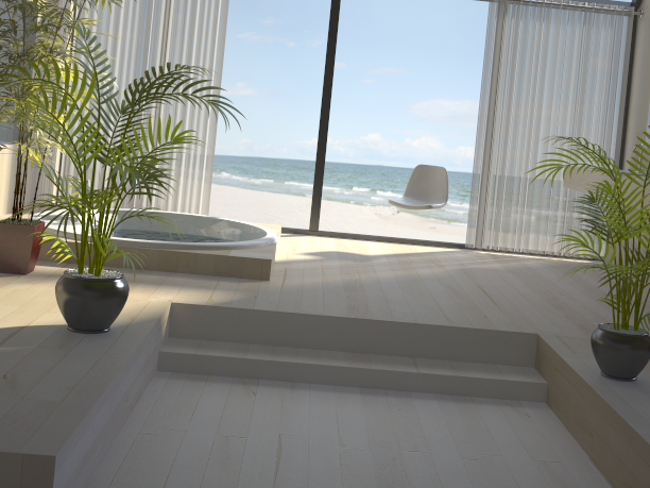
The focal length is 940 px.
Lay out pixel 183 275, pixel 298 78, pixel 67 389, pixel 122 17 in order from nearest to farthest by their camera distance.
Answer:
pixel 67 389 → pixel 183 275 → pixel 122 17 → pixel 298 78

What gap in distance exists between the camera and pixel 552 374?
4456 millimetres

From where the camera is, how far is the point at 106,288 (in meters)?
3.94

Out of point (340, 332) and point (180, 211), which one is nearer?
point (340, 332)

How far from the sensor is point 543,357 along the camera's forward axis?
465 cm

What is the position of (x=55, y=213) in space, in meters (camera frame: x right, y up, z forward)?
(-1.80, 0.21, 6.42)

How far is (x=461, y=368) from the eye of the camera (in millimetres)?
4665

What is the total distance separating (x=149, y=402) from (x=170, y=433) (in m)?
0.37

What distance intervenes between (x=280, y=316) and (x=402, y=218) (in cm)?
1338

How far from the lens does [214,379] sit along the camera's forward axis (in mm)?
4457

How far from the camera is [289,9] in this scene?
17.4 m

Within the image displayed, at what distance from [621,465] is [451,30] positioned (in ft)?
48.6

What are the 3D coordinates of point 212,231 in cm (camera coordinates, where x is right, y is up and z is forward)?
(-82, 10, 697)

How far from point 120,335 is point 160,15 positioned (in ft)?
13.1

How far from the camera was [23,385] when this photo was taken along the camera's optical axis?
3.26 m

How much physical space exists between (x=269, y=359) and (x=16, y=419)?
1.70 metres

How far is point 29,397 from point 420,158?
15.1 meters

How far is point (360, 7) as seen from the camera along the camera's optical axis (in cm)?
1749

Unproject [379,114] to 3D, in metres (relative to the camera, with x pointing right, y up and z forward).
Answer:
(1.04, 2.46, 17.75)

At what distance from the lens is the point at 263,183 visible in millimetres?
17864

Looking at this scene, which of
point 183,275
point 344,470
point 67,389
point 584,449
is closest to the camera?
point 67,389

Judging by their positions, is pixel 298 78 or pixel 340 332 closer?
pixel 340 332

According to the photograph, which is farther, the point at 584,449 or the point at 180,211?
the point at 180,211
